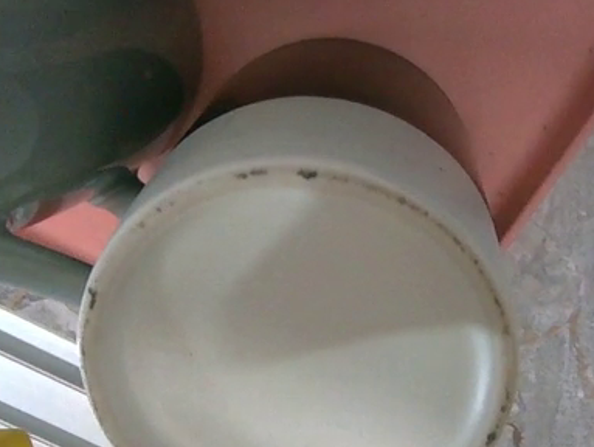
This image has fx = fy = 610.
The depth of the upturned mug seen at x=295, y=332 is 0.094 metres.
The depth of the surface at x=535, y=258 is 0.191 metres.
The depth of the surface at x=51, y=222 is 0.198 metres.
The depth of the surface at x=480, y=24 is 0.166 metres.
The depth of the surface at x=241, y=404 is 0.099 metres.
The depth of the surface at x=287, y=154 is 0.087 metres.
